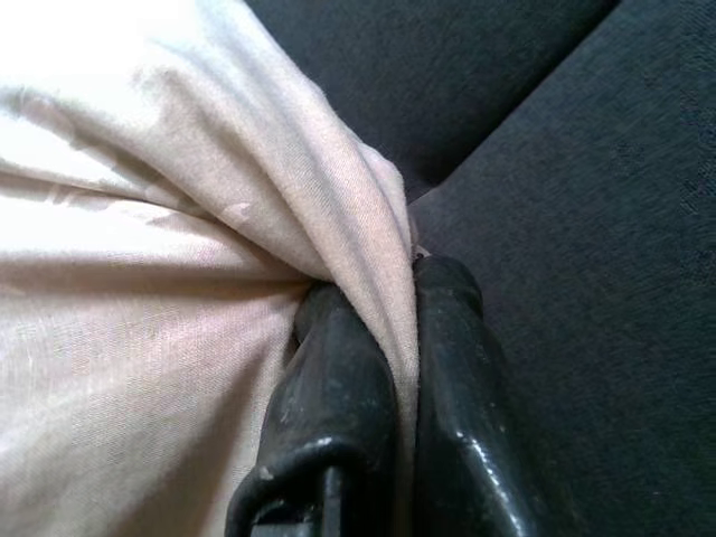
### Work out how far the spot at pixel <678, 33> is from the spot at pixel <246, 394>. Answer in centimeters. Digits only.
18.5

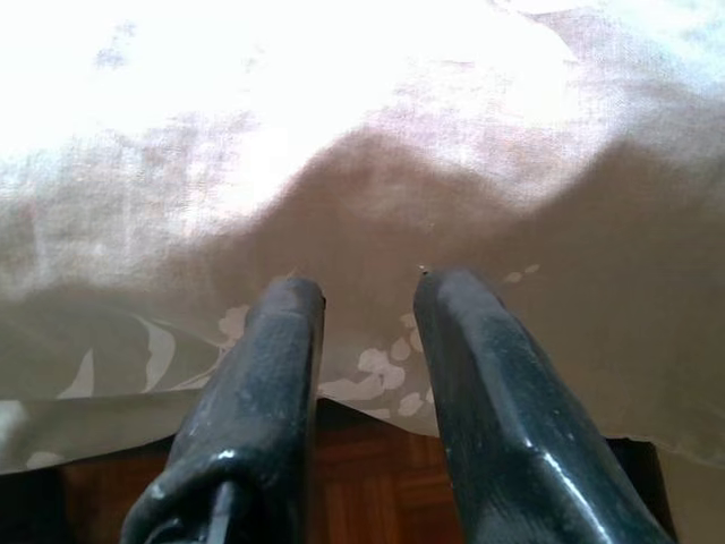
### Work out how far the spot at pixel <361, 241> is from the spot at pixel <246, 75>. Answer in centimeters. Digits only.
6.4

